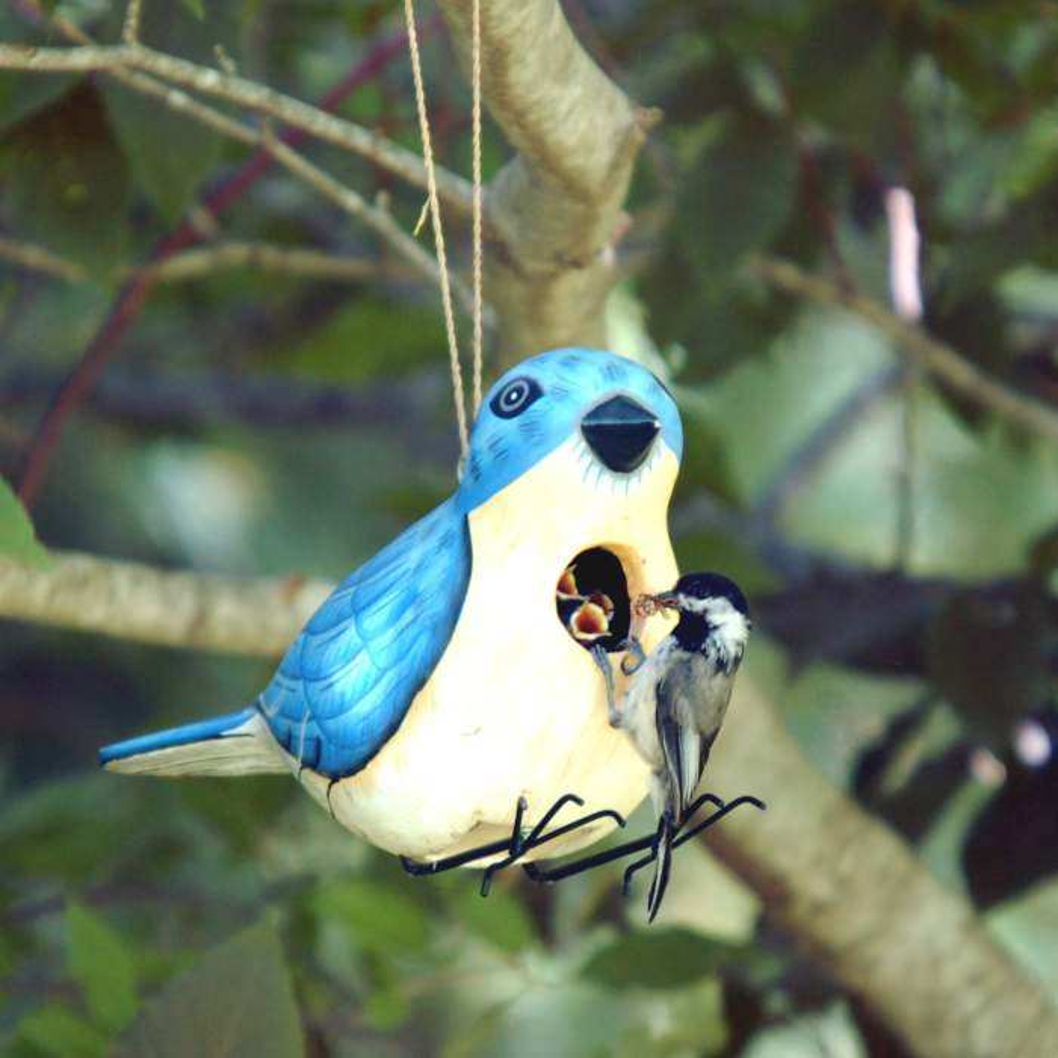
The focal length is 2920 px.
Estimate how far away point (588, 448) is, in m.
0.962
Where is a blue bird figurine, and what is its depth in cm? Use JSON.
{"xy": [476, 640], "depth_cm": 96.2}
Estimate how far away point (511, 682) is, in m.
0.959
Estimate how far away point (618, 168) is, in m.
1.093
